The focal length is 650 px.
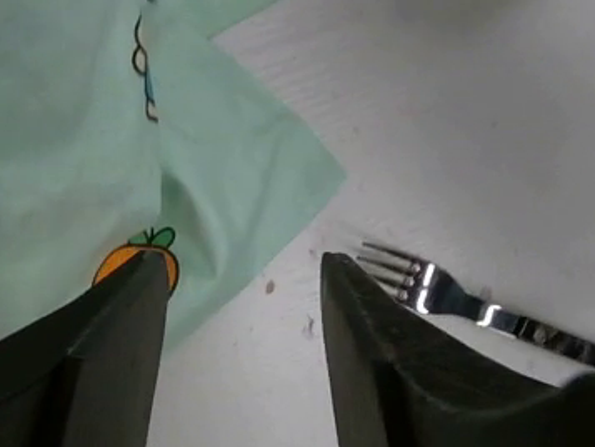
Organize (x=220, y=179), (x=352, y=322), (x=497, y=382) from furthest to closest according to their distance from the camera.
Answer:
1. (x=220, y=179)
2. (x=352, y=322)
3. (x=497, y=382)

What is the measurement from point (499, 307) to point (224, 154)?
0.15 meters

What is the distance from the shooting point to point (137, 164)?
26.5cm

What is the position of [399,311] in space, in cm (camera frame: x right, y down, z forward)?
(1.6, 1.4, 10.7)

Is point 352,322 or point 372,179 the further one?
point 372,179

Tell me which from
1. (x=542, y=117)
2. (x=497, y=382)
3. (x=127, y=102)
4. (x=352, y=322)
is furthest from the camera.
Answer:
(x=542, y=117)

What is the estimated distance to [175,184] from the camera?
0.889 feet

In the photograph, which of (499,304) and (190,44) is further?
(499,304)

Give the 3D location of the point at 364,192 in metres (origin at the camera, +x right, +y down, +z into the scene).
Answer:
(0.030, -0.014, 0.296)

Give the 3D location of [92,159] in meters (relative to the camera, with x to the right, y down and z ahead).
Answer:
(-0.083, -0.026, 0.259)

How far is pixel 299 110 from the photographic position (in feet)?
0.92

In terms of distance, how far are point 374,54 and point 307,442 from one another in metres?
0.18

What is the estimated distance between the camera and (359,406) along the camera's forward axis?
9.2cm

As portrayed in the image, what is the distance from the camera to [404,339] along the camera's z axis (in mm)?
93

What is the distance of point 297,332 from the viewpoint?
300 mm

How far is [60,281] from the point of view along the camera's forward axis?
0.872ft

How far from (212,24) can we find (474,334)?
0.19m

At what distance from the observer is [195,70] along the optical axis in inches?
10.40

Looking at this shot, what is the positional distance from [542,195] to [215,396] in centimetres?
18.2

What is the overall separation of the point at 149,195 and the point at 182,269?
0.04 metres

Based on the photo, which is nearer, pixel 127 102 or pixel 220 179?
pixel 127 102

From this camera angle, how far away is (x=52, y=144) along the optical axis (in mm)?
252

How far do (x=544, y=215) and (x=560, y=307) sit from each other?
0.161ft
